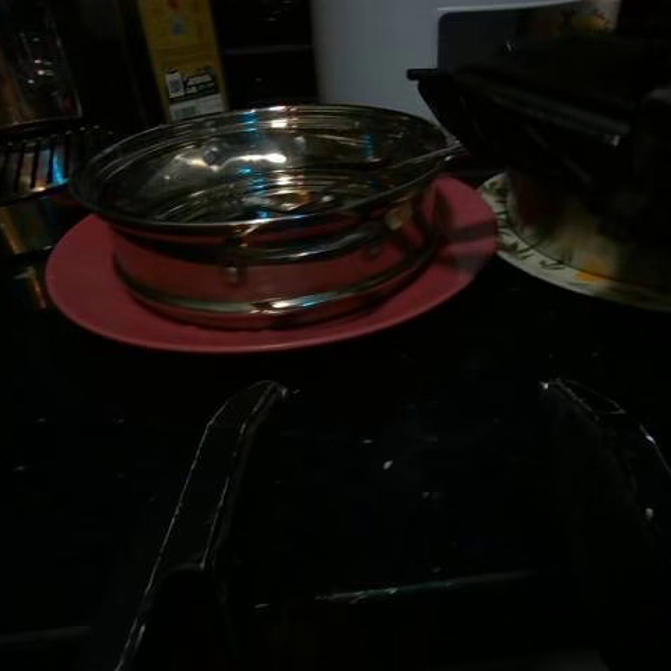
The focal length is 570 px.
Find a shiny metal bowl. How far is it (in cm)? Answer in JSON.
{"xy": [253, 231], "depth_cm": 19.9}
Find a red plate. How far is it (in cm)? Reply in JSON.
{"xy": [88, 294], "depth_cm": 23.9}
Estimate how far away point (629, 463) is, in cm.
7.6
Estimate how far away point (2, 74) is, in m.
0.356
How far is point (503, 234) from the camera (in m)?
0.288
